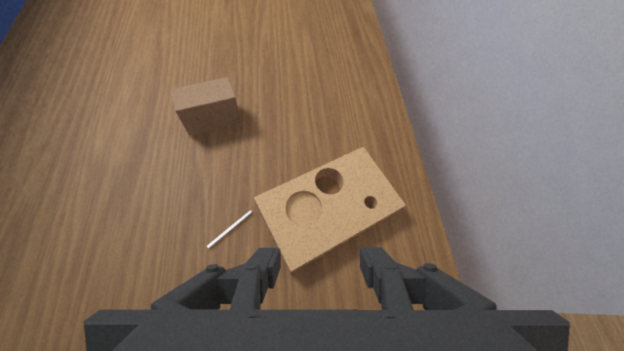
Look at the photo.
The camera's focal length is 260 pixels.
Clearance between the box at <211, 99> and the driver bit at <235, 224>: 6 inches
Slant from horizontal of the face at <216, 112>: 90°
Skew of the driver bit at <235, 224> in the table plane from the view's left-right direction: 45°
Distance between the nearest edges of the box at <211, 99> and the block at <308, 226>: 6 inches
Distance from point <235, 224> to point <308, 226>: 4 inches
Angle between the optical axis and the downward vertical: 26°
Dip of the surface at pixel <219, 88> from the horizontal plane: 0°
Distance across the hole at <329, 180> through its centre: 2 inches
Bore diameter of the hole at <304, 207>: 2 inches
